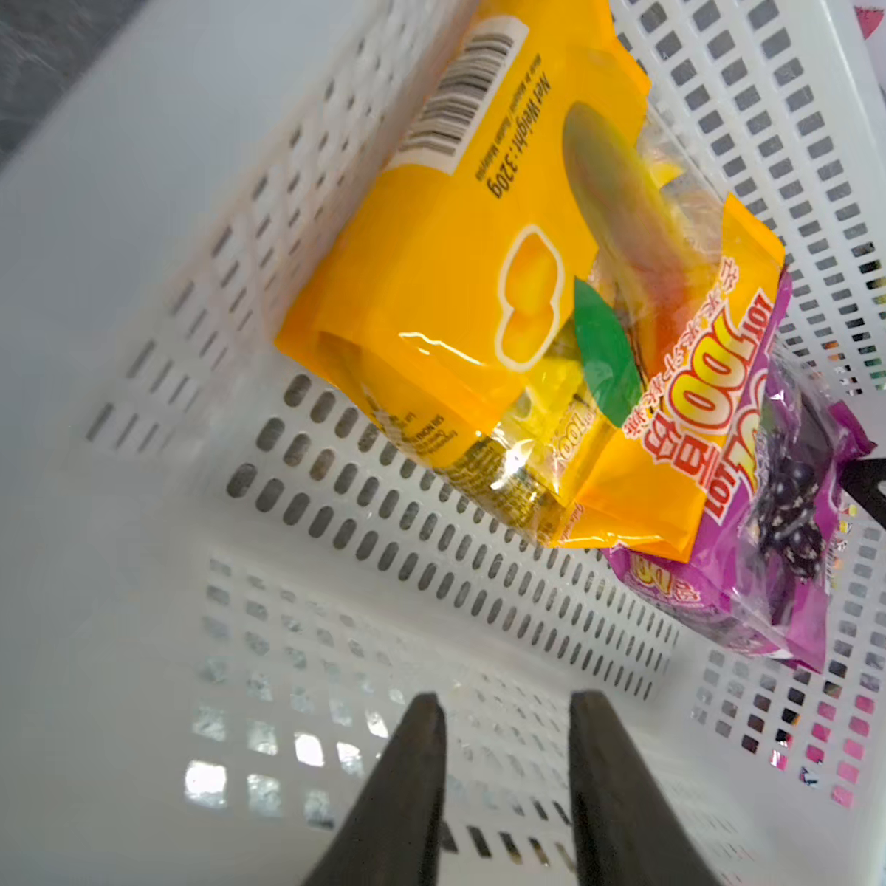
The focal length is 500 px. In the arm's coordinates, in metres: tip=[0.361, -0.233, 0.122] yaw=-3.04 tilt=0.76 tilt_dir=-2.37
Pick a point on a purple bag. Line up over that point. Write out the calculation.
Purple bag: pixel (747, 595)
Going straight down, the gripper lands at: (327, 581)
Gap right in the image: about 0.148 m
Gap up in the image: about -0.015 m
Image right, in the arm's axes = (cos(yaw), sin(yaw)) = (cos(-3.04), sin(-3.04)) = (-0.995, -0.101)
Image up, in the arm's axes = (-sin(yaw), cos(yaw)) = (0.101, -0.995)
Move = gap right * image right + gap up * image up = 0.148 * (-0.995, -0.101) + (-0.015) * (0.101, -0.995) = (-0.149, 0.000) m
Goal = tip + move = (0.361, -0.233) + (-0.149, 0.000) = (0.212, -0.233) m
Length of the move = sqrt((-0.149)^2 + 0.000^2) = 0.149 m
Lined up to begin with (within 0.02 m)? 0.149 >= 0.02, so no
